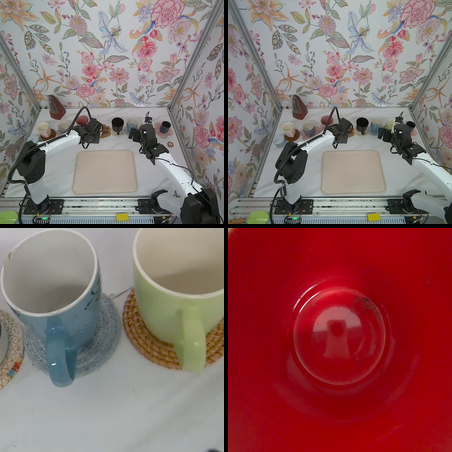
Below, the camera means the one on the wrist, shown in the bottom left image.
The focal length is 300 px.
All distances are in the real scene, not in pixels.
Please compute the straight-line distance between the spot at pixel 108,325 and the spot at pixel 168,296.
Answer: It comes to 4.6 inches.
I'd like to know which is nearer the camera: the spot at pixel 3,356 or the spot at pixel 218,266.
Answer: the spot at pixel 218,266
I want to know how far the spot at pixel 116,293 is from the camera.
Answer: Somewhere near 13.7 inches.
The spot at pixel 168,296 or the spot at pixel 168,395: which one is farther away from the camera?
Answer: The spot at pixel 168,395 is more distant.
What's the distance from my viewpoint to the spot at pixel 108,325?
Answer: The depth is 12.8 inches.
